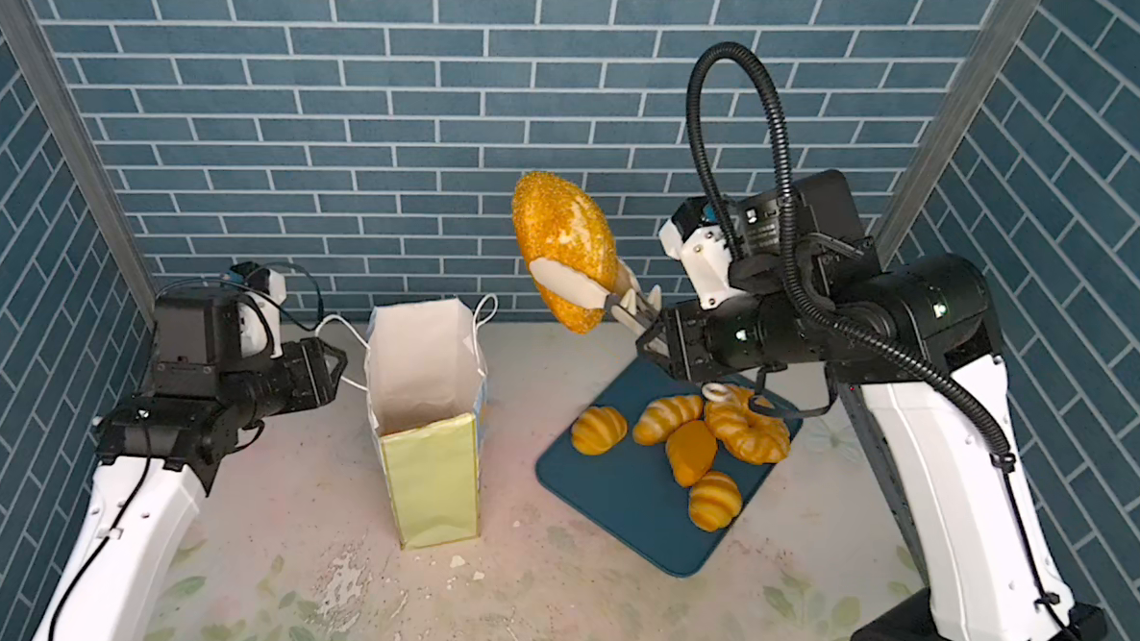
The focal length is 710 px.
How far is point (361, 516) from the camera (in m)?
1.005
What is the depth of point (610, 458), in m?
1.064
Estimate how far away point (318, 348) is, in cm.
69.1
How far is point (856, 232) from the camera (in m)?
0.465
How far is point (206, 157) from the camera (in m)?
1.039
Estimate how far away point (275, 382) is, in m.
0.656
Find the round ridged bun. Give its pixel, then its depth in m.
(598, 431), 1.047 m
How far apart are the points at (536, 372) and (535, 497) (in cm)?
24.8
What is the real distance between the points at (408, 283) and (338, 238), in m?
0.142
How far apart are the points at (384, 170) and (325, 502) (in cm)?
49.6
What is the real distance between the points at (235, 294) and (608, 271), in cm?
36.7
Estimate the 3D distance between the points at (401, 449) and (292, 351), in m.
0.175
